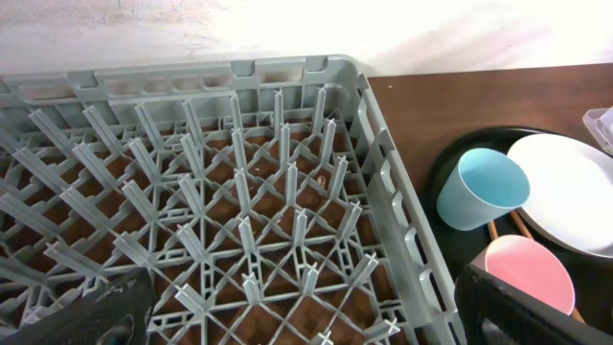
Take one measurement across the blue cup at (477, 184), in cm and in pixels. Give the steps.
True size: about 7.5 cm
Edge pixels: (463, 156), (494, 218)
Apparent size = sqrt((494 - 463)^2 + (218 - 156)^2) = 69 px
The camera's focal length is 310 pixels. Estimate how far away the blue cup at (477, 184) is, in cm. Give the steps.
Depth = focal length * true size / apparent size = 310 * 7.5 / 69 = 33.7 cm
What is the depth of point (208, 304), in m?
0.309
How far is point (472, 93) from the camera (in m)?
0.539
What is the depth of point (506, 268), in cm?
28.8
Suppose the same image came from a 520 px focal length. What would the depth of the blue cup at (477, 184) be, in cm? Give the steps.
Depth = focal length * true size / apparent size = 520 * 7.5 / 69 = 56.5 cm
